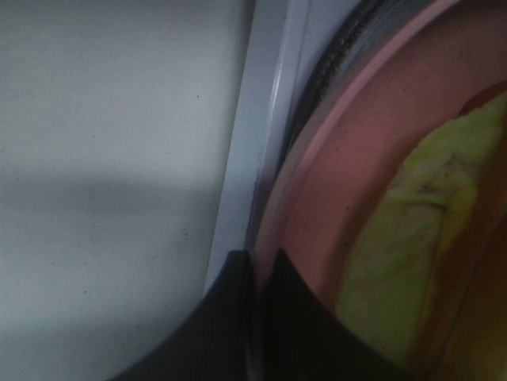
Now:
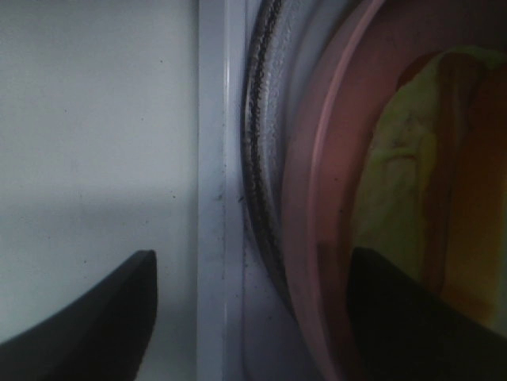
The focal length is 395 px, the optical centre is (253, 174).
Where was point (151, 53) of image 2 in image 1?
[189, 89]
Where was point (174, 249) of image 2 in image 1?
[178, 290]
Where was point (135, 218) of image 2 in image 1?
[145, 254]
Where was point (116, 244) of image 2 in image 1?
[121, 279]
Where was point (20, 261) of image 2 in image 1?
[21, 286]
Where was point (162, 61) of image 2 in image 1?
[198, 98]
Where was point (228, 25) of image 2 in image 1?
[277, 86]
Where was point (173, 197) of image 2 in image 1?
[186, 236]
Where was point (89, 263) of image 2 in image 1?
[90, 295]
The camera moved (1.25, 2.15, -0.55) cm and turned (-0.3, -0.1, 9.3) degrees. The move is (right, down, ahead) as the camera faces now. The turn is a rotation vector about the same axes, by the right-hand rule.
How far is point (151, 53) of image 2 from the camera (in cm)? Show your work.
Match in image 1: (189, 89)
Lens distortion: small
Corrected for the turn = (189, 89) rotated by (0.3, 0.1, -9.3) degrees = (177, 98)
Disparity in y = 98 - 53 = 45 px
Pixels from centre = 98 - 174 = -76 px
Depth = (focal length · move down - pixels from centre · move ahead) / disparity = (395 · 2.15 - (-76) · (-0.55)) / 45 = (849.25 - 41.8) / 45 = 807.45 / 45 = 17.9 cm
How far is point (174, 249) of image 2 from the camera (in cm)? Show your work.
Match in image 1: (178, 290)
Lens distortion: small
Corrected for the turn = (178, 290) rotated by (0.3, 0.1, -9.3) degrees = (198, 298)
Disparity in y = 298 - 249 = 49 px
Pixels from centre = 298 - 174 = 124 px
Depth = (focal length · move down - pixels from centre · move ahead) / disparity = (395 · 2.15 - 124 · (-0.55)) / 49 = (849.25 - (-68.2)) / 49 = 917.45 / 49 = 18.7 cm
